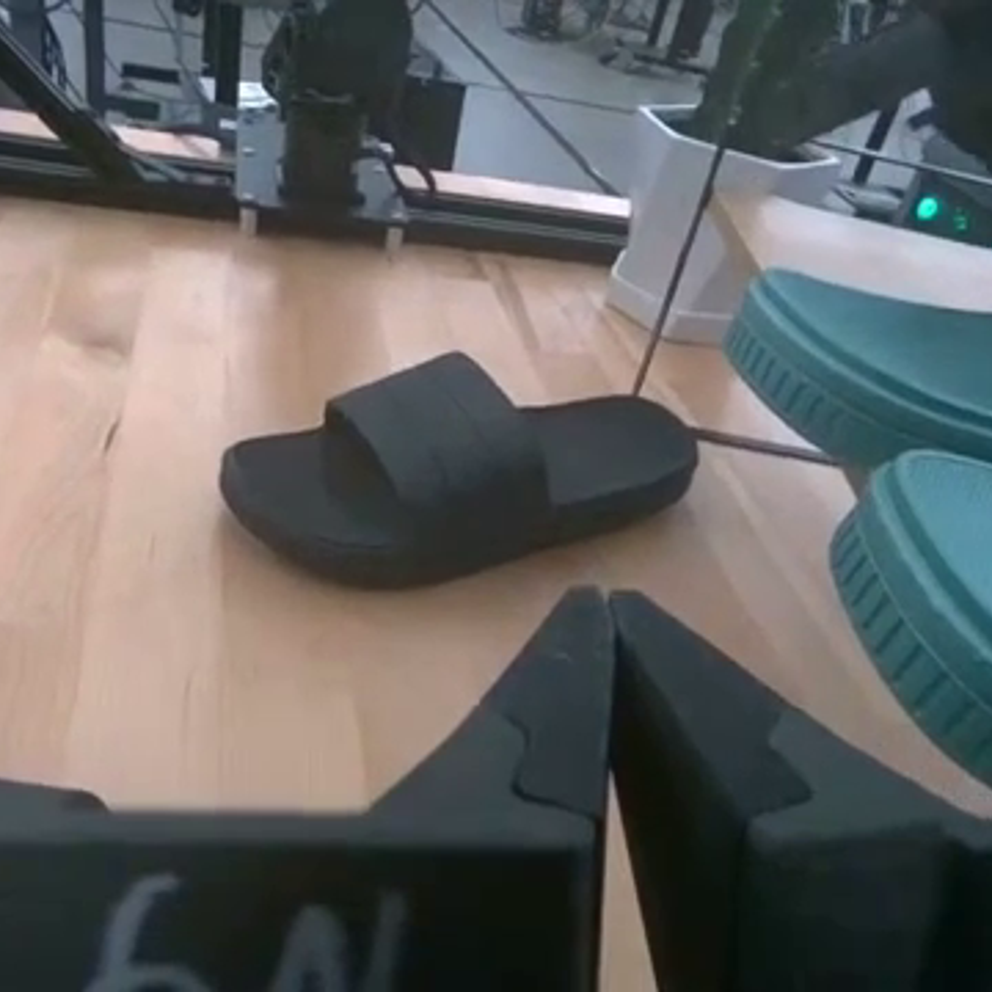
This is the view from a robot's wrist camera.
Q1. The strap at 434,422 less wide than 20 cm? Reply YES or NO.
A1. YES

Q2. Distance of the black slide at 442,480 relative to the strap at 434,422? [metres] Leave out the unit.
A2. 0.029

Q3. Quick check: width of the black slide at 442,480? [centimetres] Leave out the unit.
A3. 9.7

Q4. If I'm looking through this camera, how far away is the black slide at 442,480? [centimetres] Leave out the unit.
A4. 37.4

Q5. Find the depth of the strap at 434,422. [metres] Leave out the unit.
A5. 0.389

